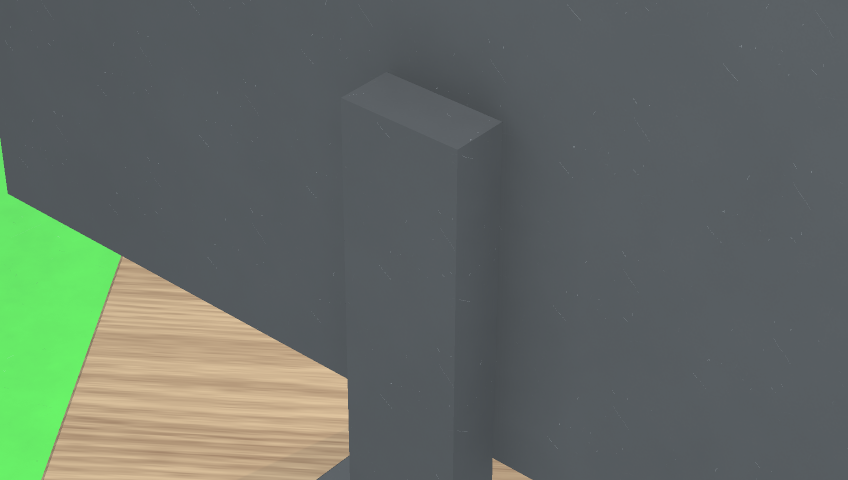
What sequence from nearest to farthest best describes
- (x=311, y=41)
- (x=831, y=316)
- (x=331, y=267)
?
(x=831, y=316), (x=311, y=41), (x=331, y=267)

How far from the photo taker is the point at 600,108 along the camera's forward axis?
690 millimetres

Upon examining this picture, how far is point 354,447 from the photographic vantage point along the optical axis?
0.827 metres

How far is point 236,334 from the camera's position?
108.3 centimetres

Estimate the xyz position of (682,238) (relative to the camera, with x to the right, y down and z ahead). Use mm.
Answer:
(88, -1, 691)

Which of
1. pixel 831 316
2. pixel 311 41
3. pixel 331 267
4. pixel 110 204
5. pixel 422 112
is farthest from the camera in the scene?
pixel 110 204

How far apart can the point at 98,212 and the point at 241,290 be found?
0.092 metres

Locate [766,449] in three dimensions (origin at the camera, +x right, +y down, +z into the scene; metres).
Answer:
(0.120, 0.073, 0.709)

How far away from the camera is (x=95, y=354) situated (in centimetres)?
106.8

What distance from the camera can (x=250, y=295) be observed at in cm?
87.6

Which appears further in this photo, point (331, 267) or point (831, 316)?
point (331, 267)

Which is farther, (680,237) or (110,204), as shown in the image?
(110,204)

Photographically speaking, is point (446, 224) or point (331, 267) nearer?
point (446, 224)

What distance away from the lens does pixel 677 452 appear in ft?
2.427

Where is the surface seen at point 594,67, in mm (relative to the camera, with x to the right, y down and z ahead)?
(57, -58, 684)

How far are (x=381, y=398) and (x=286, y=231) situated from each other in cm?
8.6

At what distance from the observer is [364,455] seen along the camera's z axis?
82.5cm

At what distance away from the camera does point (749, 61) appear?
25.14 inches

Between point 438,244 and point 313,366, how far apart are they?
33.7 cm

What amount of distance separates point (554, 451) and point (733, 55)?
0.207 meters

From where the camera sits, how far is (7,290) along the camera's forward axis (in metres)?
2.166

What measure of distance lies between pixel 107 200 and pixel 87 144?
0.091ft

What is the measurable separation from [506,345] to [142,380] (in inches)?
12.88
